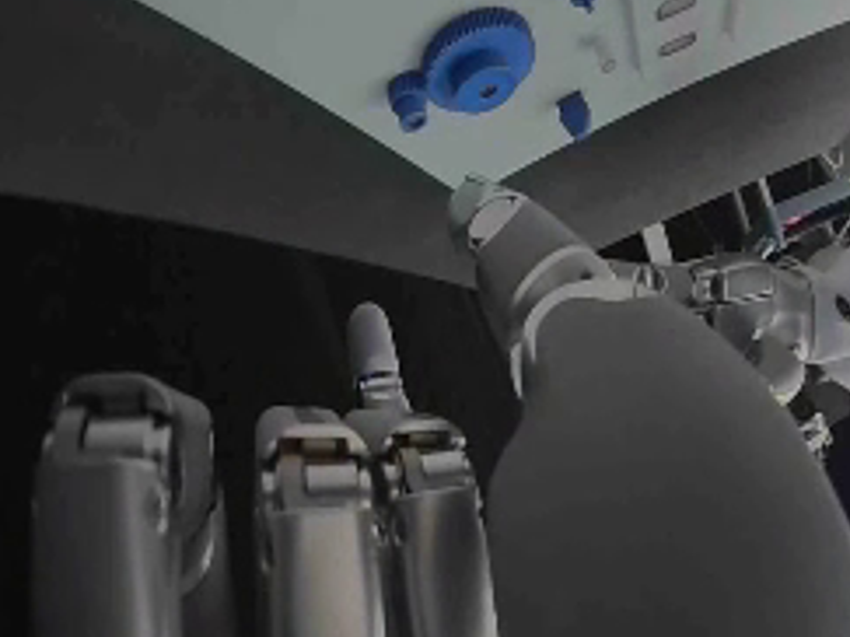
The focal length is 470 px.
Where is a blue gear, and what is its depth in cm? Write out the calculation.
Position in the image: (480, 57)
Edge pixels: (479, 12), (479, 110)
Apparent size = 110 − 12 = 98 px
Physical size ≈ 4.5 cm
Distance from the camera = focal length × physical size / apparent size = 470 × 4.5 / 98 = 21.6 cm
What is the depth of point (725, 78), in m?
0.333
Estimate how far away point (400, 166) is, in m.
0.317
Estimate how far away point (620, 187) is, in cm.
49.9
